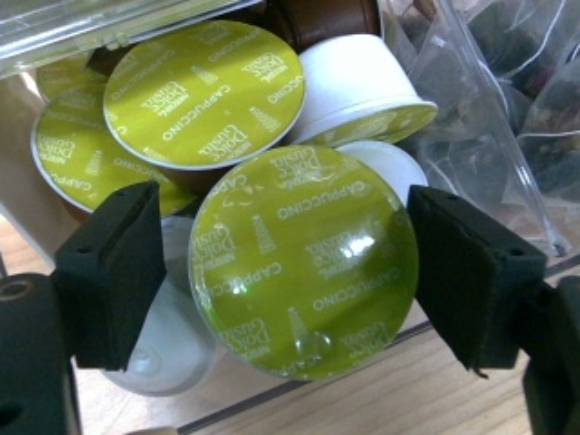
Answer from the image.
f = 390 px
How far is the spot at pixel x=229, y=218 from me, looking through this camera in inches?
3.4 inches.
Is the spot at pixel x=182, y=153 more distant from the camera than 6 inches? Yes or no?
No.
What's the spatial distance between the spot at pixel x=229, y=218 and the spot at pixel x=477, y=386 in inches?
5.1 inches.
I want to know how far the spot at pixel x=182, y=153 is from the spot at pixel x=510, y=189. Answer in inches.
4.1 inches.
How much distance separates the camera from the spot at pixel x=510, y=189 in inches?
5.1 inches.
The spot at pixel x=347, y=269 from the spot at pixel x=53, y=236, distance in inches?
3.6 inches.
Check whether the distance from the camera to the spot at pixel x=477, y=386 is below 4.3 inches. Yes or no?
No.
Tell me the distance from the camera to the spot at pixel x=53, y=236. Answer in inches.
4.6 inches.
